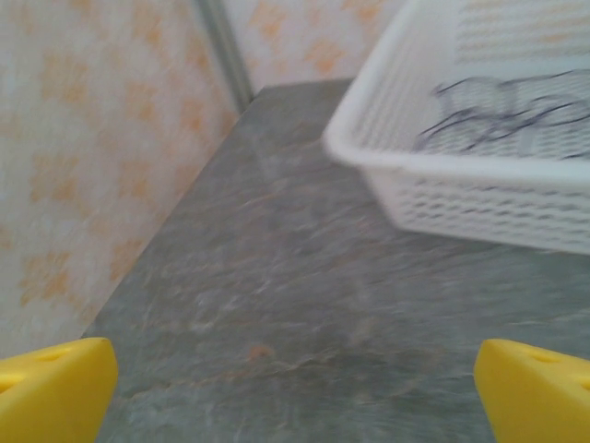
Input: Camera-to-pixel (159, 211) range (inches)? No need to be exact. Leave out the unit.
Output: 18
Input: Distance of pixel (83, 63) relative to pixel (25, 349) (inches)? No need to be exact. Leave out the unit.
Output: 11
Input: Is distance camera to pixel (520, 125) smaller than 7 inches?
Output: no
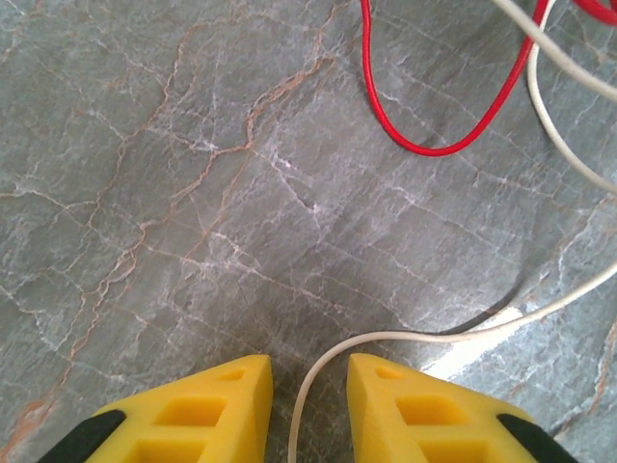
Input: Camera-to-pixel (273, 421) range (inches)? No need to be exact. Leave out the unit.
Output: 4
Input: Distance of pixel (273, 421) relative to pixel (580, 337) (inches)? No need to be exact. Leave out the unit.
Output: 3
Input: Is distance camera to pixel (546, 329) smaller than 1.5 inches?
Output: no
